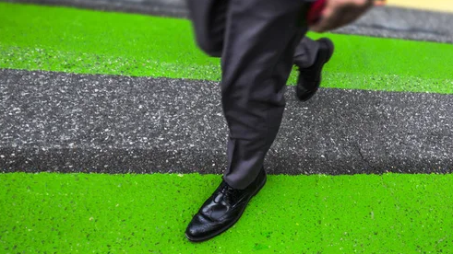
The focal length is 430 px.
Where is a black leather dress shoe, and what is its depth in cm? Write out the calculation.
Pixel: (222, 210)
Opposite edges: (188, 238), (266, 173)
Size in the image = √((266 − 188)² + (238 − 173)²) = 102 px
Real size ≈ 25.0 cm
Distance = focal length × real size / size in the image = 430 × 25.0 / 102 = 105.4 cm
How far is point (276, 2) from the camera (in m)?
0.736
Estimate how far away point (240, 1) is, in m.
0.746
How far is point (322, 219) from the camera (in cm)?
111.4
